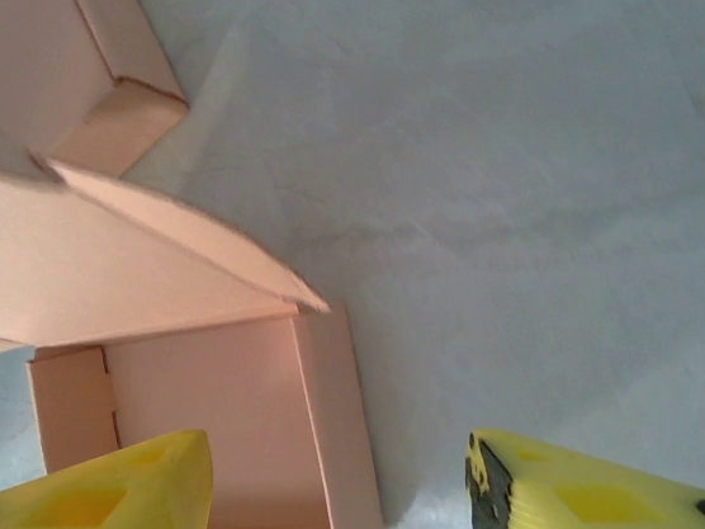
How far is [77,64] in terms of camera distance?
0.673 ft

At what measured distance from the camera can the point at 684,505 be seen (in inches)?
2.52

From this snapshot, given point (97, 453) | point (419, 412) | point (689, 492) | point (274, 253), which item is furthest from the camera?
point (97, 453)

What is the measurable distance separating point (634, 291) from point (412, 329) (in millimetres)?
78

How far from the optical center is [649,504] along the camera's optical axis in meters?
0.065

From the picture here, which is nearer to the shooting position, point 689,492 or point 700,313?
point 689,492

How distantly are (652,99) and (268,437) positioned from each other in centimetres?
20.1

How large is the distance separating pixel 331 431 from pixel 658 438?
11.0 centimetres

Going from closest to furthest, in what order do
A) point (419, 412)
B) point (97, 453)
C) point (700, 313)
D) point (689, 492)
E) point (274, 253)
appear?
point (689, 492) < point (700, 313) < point (419, 412) < point (274, 253) < point (97, 453)

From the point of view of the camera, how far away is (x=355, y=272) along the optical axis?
0.207 metres

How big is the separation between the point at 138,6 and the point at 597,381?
260 millimetres

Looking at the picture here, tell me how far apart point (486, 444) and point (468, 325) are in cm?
11.1

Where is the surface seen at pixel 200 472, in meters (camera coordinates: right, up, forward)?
(-0.027, -0.037, 0.086)

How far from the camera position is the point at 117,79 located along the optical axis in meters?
0.198

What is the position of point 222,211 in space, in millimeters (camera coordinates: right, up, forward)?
(-61, 25, 231)

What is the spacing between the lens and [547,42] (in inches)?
6.93

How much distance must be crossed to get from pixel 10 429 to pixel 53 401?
0.104m

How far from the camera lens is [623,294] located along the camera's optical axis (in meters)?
0.171

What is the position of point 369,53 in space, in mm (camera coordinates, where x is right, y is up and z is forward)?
(7, 84, 200)

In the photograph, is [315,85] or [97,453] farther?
[97,453]

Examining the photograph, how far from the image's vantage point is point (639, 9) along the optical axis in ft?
0.543

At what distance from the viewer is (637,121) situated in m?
0.167

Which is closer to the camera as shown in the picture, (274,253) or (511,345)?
(511,345)
